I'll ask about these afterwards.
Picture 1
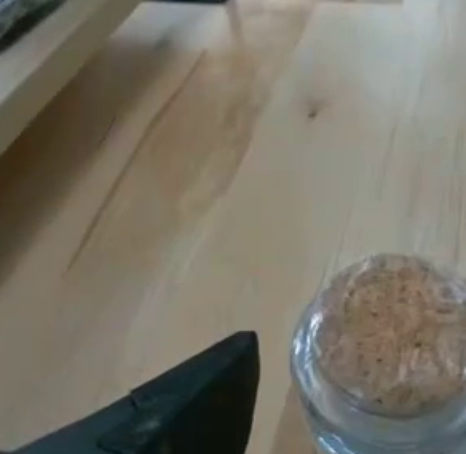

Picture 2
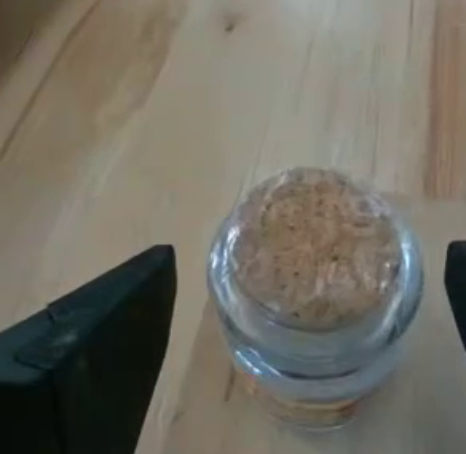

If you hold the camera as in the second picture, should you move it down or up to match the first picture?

up

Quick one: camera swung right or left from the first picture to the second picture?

right

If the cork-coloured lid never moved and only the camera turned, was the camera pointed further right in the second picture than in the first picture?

yes

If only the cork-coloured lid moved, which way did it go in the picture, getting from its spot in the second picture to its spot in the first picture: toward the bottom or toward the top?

toward the bottom

